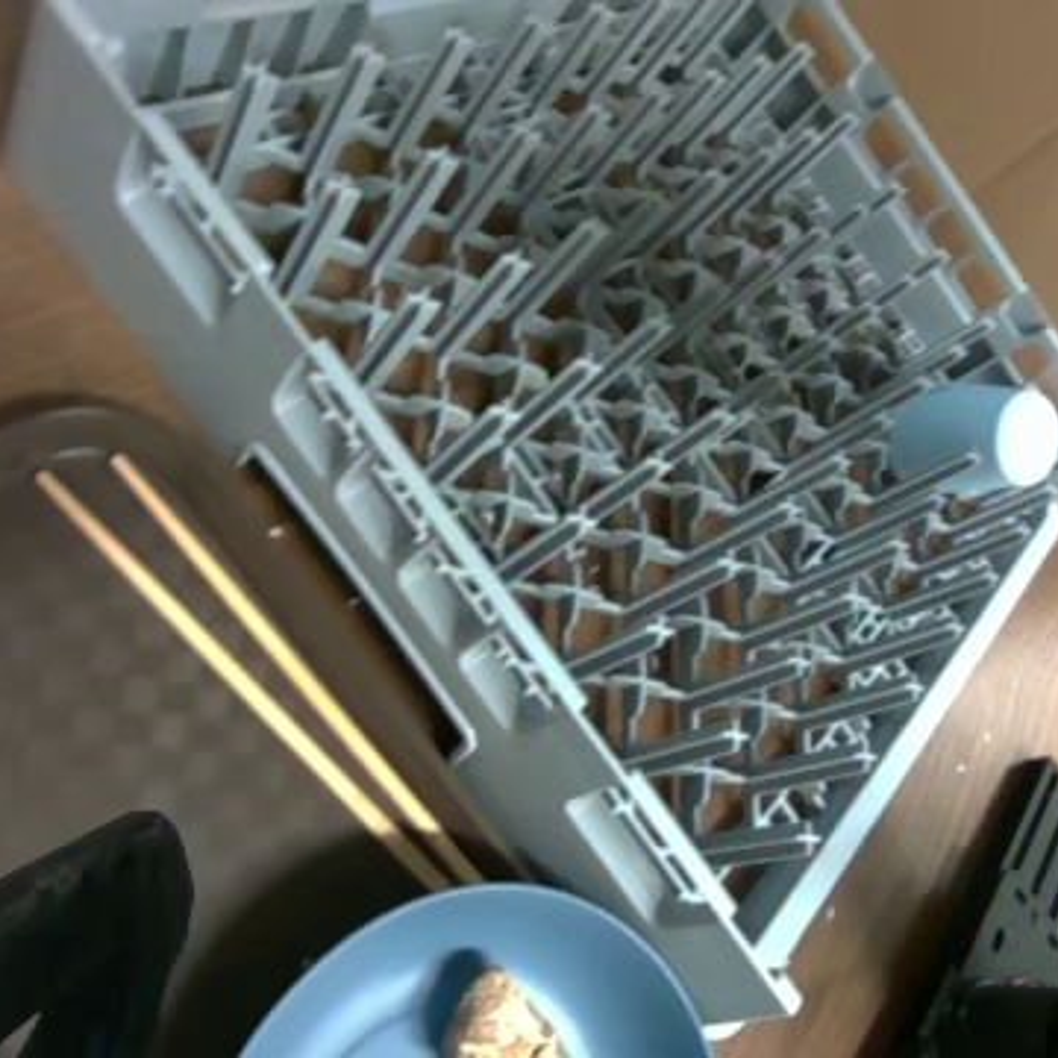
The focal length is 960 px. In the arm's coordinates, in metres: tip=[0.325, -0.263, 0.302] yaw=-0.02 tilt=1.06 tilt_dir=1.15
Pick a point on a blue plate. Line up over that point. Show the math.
Blue plate: pixel (368, 1009)
Going straight down, the gripper lands at: (132, 964)
Gap right in the picture ≈ 0.080 m
Gap up in the picture ≈ -0.011 m
Picture right, in the arm's axes = (cos(yaw), sin(yaw)) = (cos(-0.02), sin(-0.02)) = (1.000, -0.020)
Picture up, in the arm's axes = (-sin(yaw), cos(yaw)) = (0.020, 1.000)
Move = gap right × picture right + gap up × picture up = 0.080 × (1.000, -0.020) + (-0.011) × (0.020, 1.000) = (0.080, -0.013) m
Goal = tip + move = (0.325, -0.263) + (0.080, -0.013) = (0.405, -0.276) m
Length of the move = √(0.080² + (-0.013)²) = 0.081 m
Lined up before moving (within 0.02 m)? 0.081 ≥ 0.02, so no
